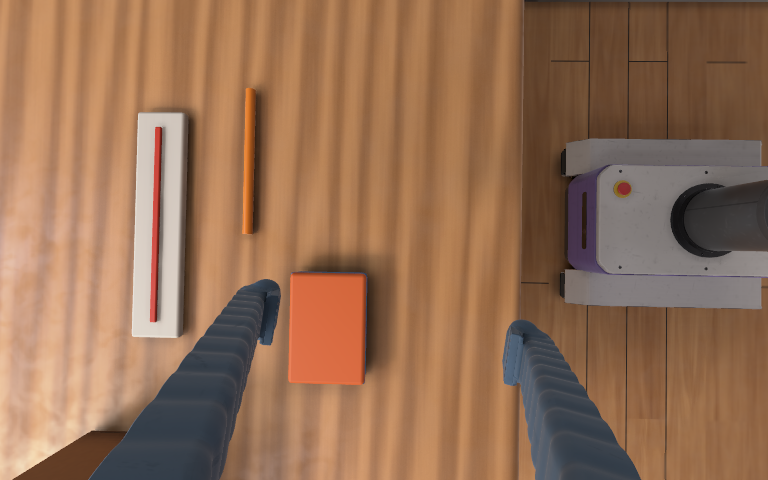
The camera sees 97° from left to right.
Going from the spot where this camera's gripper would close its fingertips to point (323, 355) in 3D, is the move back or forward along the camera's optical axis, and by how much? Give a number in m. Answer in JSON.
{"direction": "forward", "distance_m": 0.104}

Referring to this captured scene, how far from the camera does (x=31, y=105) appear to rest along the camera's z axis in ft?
1.441

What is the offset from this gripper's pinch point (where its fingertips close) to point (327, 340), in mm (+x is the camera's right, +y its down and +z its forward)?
(-71, 43, 104)

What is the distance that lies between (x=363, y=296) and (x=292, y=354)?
10.7 centimetres

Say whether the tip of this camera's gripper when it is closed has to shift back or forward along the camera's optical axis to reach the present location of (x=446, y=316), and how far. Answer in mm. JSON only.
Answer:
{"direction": "forward", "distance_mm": 129}

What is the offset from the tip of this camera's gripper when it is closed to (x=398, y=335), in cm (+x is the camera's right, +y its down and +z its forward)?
(1.2, 4.4, 13.0)

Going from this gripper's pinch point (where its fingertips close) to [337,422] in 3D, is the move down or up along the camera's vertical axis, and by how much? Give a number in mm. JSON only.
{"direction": "down", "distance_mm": 152}

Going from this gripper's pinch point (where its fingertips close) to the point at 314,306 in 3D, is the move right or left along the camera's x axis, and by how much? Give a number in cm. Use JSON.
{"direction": "left", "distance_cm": 8.7}

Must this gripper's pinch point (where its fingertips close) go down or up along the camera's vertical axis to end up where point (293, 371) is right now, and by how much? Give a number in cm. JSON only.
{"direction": "down", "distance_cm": 7.9}

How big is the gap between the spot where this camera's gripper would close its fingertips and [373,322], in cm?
13.6

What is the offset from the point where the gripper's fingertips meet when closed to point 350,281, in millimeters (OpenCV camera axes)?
(-45, -26, 105)

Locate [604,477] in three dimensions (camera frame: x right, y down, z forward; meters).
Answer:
(0.060, 0.064, 0.092)

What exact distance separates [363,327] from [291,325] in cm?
8.4

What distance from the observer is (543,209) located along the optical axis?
1.156 metres

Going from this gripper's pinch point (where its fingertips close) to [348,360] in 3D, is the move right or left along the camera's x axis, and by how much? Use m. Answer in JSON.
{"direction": "left", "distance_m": 0.047}

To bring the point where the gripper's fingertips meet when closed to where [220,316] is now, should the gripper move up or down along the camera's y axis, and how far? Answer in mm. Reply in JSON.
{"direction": "up", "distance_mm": 32}

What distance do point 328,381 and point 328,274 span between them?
0.407 ft

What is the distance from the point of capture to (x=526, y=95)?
116.3cm

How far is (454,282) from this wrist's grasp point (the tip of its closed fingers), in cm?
15.5

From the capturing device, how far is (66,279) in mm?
435
